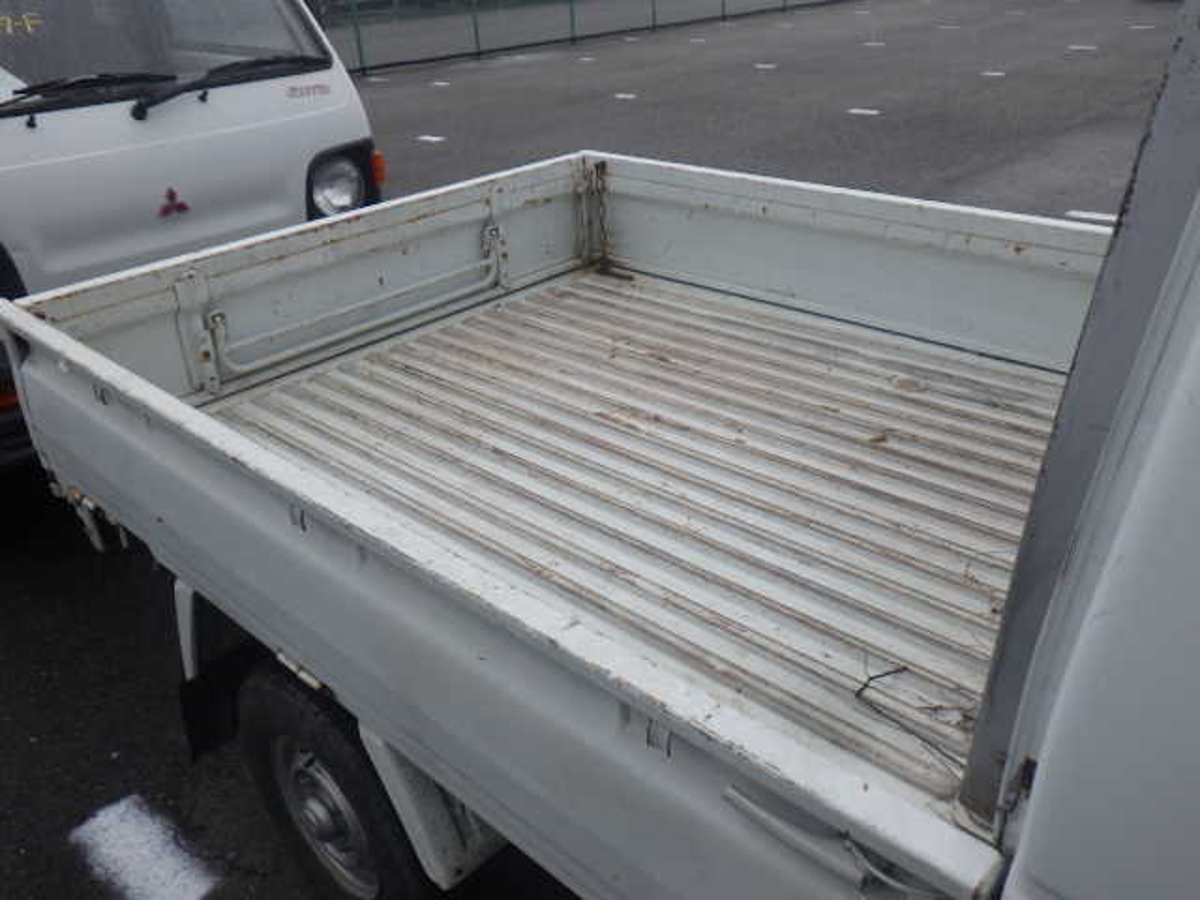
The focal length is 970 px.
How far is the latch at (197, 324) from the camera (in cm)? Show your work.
Endpoints: (190, 268), (206, 392)
Real size ~ 23.8 cm
Size in pixels = sqrt((206 - 190)**2 + (392 - 268)**2) = 125 px
Distance from the camera = focal length * real size / size in pixels = 970 * 23.8 / 125 = 184.7 cm
